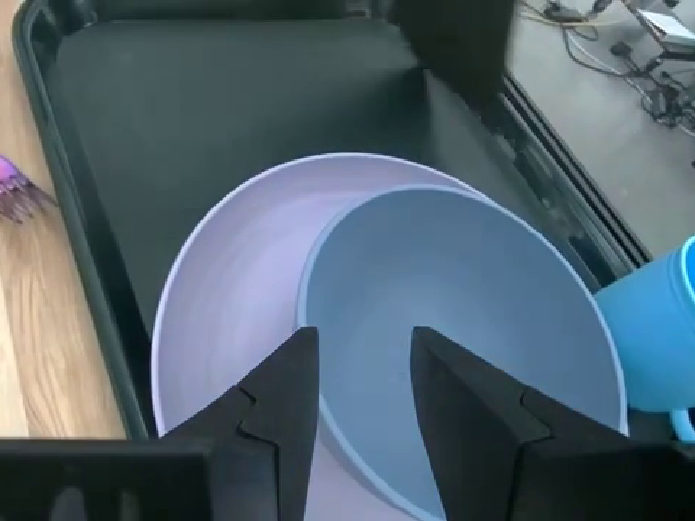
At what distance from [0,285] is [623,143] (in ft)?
9.015

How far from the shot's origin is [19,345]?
20.9 cm

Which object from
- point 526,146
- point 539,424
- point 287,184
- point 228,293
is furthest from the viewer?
point 526,146

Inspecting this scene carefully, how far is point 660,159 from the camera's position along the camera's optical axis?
245.1 cm

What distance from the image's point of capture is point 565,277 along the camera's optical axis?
239 mm

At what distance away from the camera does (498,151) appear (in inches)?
16.12

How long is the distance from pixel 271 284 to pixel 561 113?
2.476 metres

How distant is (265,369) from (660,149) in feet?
9.808

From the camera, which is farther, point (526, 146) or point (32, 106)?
point (526, 146)

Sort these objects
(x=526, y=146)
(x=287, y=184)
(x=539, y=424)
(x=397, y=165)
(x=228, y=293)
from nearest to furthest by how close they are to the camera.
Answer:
1. (x=539, y=424)
2. (x=228, y=293)
3. (x=287, y=184)
4. (x=397, y=165)
5. (x=526, y=146)

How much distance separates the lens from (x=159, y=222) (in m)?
0.264

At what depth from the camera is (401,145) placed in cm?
37.1

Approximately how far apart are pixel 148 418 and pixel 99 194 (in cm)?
13.3

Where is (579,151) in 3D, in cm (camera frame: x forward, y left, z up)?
(225.3, -108.4, 51.1)

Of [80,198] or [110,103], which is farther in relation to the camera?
[110,103]

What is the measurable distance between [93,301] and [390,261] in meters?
0.151

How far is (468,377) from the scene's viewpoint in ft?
0.261

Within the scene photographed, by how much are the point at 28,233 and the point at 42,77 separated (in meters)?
0.103

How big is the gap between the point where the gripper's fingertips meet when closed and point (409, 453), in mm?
148

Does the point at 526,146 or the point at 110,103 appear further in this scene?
the point at 526,146

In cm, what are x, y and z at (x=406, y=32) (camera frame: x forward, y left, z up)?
(44.7, -5.5, 21.5)

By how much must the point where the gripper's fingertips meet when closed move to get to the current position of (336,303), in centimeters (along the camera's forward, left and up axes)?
(13.7, 1.0, -0.3)

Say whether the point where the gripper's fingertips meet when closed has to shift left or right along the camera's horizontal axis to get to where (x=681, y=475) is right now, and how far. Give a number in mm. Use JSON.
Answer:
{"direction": "right", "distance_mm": 21}

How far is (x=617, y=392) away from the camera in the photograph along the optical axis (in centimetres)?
21.2

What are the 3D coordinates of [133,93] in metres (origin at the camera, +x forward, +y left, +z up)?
(0.304, 0.142, 0.111)

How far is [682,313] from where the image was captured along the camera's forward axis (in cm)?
25.1

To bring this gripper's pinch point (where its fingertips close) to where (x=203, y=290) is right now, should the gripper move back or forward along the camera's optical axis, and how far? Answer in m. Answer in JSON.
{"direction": "forward", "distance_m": 0.123}
